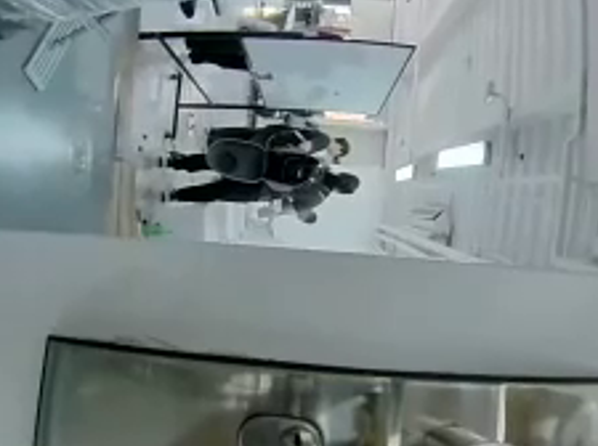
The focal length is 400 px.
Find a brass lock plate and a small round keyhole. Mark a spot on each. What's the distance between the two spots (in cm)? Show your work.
Brass lock plate: pixel (336, 420), depth ≈ 16.3 cm
Small round keyhole: pixel (280, 444), depth ≈ 16.0 cm
Difference across the image ≈ 2.5 cm
Depth difference = 16.3 - 16.0 = 0.3 cm
Straight-line distance = √(difference across the image² + depth difference²) = √(2.5² + 0.3²) = 2.5 cm
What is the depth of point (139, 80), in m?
2.21
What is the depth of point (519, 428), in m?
0.16
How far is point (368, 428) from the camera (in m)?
0.16
